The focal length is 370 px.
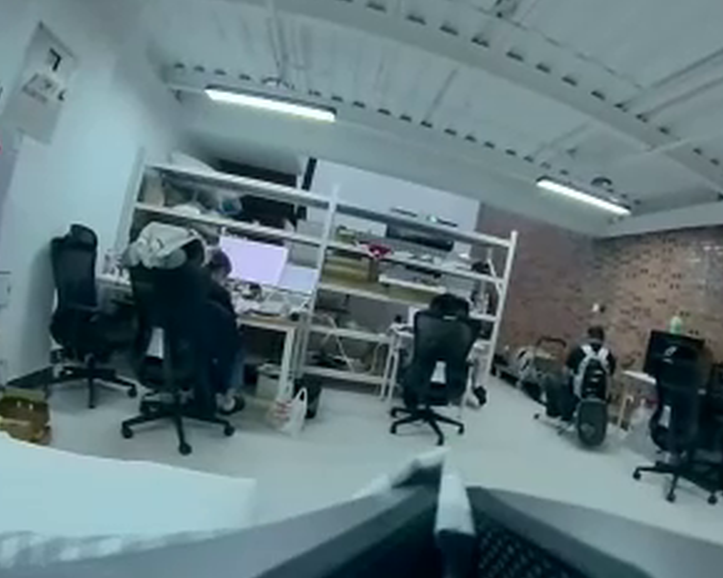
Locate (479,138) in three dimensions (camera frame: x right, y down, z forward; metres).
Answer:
(1.209, -1.641, 3.697)

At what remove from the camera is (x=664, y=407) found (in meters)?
2.05

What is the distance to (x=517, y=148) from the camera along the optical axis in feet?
11.88

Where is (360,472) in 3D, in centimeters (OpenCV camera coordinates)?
(-4.2, 109.7, 212.6)

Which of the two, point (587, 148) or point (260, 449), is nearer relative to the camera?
point (260, 449)

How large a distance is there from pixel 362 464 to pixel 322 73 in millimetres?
3234

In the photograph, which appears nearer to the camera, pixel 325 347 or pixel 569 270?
pixel 325 347

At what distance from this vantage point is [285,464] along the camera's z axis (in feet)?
6.85

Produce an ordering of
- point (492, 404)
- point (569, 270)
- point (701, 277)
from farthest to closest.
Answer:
point (569, 270), point (492, 404), point (701, 277)

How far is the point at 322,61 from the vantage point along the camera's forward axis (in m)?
3.02

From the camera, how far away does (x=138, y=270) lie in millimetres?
1999

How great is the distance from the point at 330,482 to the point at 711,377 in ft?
10.06

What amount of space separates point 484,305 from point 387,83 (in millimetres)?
2480

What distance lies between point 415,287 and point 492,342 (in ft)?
3.39

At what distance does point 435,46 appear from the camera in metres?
2.21

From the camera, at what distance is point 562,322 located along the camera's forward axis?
503.7cm

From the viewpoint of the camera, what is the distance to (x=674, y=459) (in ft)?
7.18

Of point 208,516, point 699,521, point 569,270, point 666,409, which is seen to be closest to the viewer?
point 208,516

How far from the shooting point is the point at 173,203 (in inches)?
154.15

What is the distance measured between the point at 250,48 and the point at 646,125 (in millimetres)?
3423

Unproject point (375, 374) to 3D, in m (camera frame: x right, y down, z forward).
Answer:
(0.122, 0.868, 3.732)

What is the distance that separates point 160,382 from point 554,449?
2.98 metres
